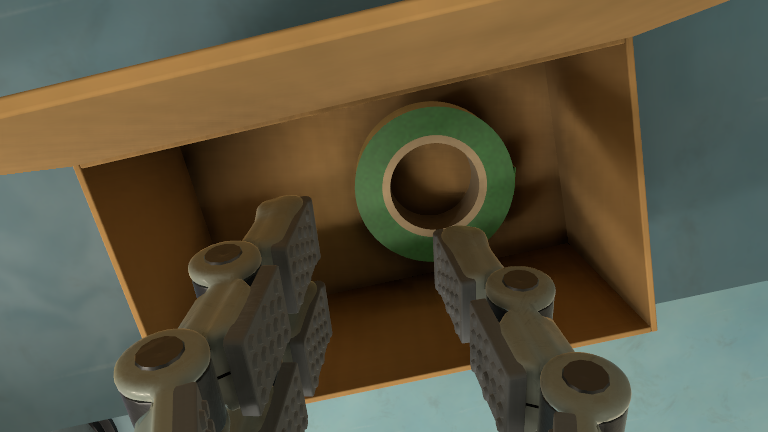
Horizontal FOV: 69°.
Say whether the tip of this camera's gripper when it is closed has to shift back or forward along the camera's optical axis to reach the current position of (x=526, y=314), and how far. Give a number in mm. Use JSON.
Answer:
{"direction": "back", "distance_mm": 30}

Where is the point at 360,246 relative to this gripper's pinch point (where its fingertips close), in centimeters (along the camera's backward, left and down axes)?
(-9.8, 0.9, -0.3)

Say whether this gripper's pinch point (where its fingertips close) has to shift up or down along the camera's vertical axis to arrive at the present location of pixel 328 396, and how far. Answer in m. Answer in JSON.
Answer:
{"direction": "down", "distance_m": 0.041}

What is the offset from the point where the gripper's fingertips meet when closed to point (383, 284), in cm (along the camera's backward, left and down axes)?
(-10.1, -0.1, 1.4)

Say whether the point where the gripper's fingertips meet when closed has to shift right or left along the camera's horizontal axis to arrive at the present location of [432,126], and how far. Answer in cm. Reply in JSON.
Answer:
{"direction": "right", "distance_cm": 1.9}

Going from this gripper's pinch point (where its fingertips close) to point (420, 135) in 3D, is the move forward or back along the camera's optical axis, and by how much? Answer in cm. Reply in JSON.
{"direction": "forward", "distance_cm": 6.5}

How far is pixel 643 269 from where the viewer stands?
0.168m

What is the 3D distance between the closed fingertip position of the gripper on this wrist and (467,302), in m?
0.027

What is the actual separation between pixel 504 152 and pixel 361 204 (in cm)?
5.8

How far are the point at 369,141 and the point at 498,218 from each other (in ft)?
0.195

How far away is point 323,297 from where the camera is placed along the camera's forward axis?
15.0cm

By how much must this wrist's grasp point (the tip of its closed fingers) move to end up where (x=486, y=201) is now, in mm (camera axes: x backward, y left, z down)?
(-74, -41, -22)

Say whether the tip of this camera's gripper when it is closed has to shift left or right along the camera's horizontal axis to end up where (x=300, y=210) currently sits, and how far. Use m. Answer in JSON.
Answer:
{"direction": "left", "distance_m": 0.019}

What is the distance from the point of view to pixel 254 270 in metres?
0.115

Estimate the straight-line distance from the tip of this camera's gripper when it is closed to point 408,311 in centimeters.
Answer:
7.6

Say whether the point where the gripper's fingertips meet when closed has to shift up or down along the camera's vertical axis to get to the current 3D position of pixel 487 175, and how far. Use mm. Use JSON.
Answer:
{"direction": "up", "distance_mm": 32}

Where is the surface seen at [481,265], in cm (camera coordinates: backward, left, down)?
(-12.9, -2.3, 1.1)

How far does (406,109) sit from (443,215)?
0.160 ft

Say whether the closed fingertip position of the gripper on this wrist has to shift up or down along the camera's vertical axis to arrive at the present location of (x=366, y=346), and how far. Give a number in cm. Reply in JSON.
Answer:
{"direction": "down", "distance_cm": 3.0}

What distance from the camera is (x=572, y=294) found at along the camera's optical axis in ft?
0.661
